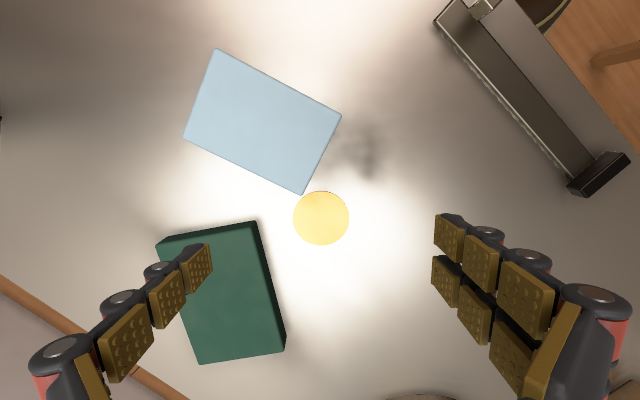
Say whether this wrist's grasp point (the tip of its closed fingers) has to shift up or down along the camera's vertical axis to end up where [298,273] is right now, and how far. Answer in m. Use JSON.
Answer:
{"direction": "down", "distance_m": 0.051}

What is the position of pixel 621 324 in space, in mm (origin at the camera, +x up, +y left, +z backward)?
(-33, -80, -73)

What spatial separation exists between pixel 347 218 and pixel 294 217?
0.056 meters

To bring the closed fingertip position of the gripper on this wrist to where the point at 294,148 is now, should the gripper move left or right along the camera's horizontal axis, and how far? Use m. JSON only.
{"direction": "left", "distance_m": 0.025}

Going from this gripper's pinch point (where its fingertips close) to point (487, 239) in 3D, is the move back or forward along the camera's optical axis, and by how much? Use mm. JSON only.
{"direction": "back", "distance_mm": 46}

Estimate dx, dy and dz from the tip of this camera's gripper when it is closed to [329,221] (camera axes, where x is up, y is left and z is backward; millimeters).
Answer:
(9, -9, -124)

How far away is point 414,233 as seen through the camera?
296mm

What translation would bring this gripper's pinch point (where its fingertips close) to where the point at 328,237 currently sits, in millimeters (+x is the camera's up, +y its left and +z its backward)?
(-8, -8, -128)

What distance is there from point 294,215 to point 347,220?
56 millimetres

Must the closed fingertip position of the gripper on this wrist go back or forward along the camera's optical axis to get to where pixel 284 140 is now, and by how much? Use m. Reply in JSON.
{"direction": "forward", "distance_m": 0.099}

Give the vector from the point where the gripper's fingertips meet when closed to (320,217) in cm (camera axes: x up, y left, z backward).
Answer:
(1.3, 0.0, -12.3)

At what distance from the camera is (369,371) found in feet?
1.121

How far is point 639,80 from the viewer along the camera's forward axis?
39.21 inches

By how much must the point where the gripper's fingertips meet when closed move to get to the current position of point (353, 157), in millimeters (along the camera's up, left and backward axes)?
(74, -33, -110)

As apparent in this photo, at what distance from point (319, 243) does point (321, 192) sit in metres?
0.056

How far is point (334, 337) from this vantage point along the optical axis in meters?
0.329

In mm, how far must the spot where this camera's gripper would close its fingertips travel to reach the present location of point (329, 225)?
125

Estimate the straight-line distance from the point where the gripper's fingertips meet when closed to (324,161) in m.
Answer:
0.132

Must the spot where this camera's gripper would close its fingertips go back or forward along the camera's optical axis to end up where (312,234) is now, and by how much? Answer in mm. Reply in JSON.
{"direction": "forward", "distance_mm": 128}

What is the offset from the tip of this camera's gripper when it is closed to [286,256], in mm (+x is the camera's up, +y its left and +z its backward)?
(-31, 38, -138)
